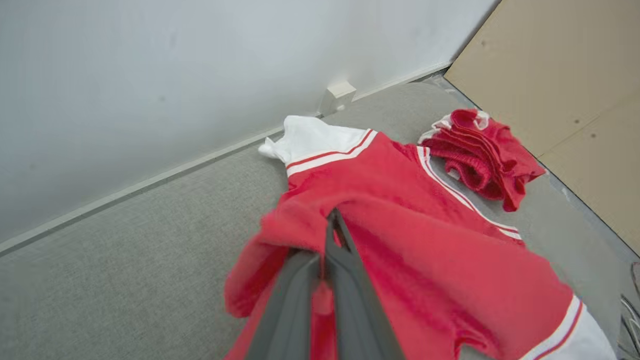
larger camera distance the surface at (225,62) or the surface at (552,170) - the surface at (552,170)
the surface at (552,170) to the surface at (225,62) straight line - 1403 mm
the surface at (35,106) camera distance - 276 mm
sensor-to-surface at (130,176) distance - 447 mm
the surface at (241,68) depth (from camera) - 451 mm
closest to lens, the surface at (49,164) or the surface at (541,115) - the surface at (49,164)
